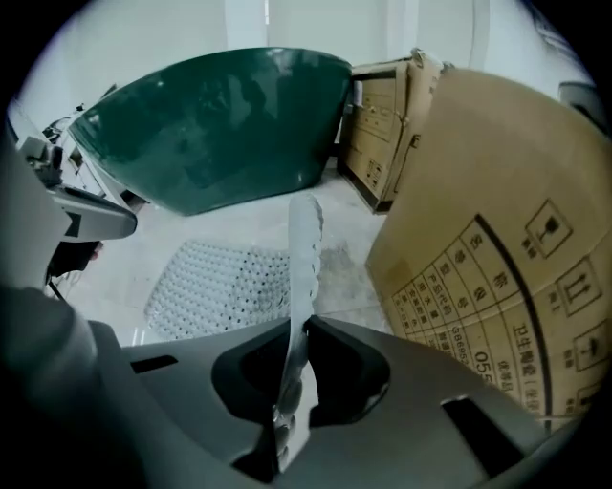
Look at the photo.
pixel of the mat = x=215, y=282
farther one between point x=259, y=189 and point x=402, y=309 = point x=259, y=189
point x=227, y=308 depth value = 32.5 centimeters
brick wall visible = no
